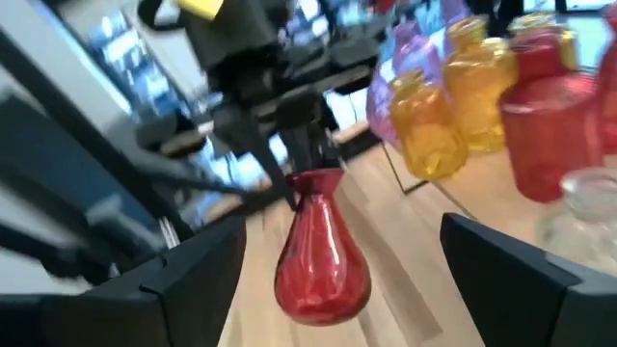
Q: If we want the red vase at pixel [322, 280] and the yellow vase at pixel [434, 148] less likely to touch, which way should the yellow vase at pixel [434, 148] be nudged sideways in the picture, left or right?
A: Right.
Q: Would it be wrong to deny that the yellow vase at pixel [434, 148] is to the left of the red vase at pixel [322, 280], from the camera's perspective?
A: No.
